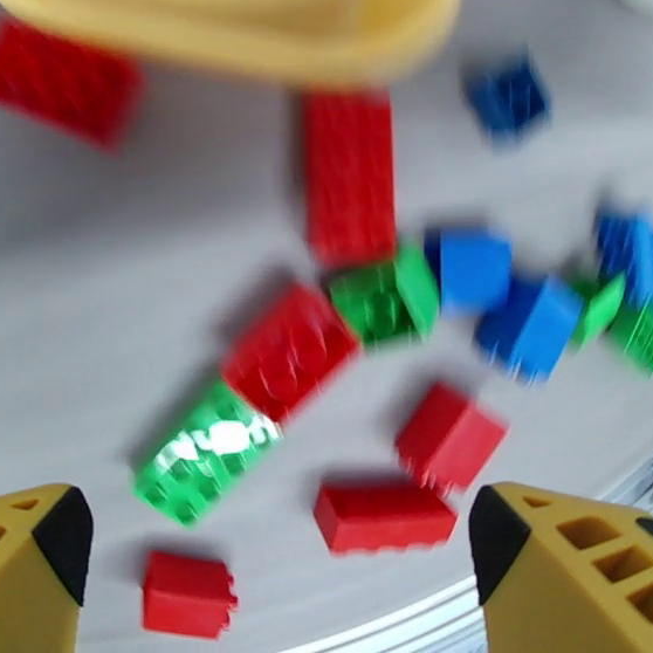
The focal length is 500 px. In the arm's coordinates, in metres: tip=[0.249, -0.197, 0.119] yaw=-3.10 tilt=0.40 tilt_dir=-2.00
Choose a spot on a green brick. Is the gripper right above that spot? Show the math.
Green brick: at (221, 437)
Spot straight below the gripper: (222, 384)
Gap right in the image ~ 0.000 m
Gap up in the image ~ -0.023 m
Image right, in the arm's axes = (cos(yaw), sin(yaw)) = (cos(-3.10), sin(-3.10)) = (-0.999, -0.042)
Image up, in the arm's axes = (-sin(yaw), cos(yaw)) = (0.042, -0.999)
Move = gap right * image right + gap up * image up = 0.000 * (-0.999, -0.042) + (-0.023) * (0.042, -0.999) = (-0.001, 0.023) m
Goal = tip + move = (0.249, -0.197) + (-0.001, 0.023) = (0.248, -0.174) m
Length of the move = sqrt((-0.001)**2 + 0.023**2) = 0.023 m
Lined up (within 0.02 m)? 0.023 >= 0.02, so no
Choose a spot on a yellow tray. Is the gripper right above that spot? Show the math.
Yellow tray: at (309, 14)
Spot straight below the gripper: (222, 384)
Gap right in the image ~ 0.036 m
Gap up in the image ~ 0.149 m
Image right, in the arm's axes = (cos(yaw), sin(yaw)) = (cos(-3.10), sin(-3.10)) = (-0.999, -0.042)
Image up, in the arm's axes = (-sin(yaw), cos(yaw)) = (0.042, -0.999)
Move = gap right * image right + gap up * image up = 0.036 * (-0.999, -0.042) + 0.149 * (0.042, -0.999) = (-0.030, -0.150) m
Goal = tip + move = (0.249, -0.197) + (-0.030, -0.150) = (0.219, -0.347) m
Length of the move = sqrt((-0.030)**2 + (-0.150)**2) = 0.153 m
Lined up (within 0.02 m)? 0.153 >= 0.02, so no
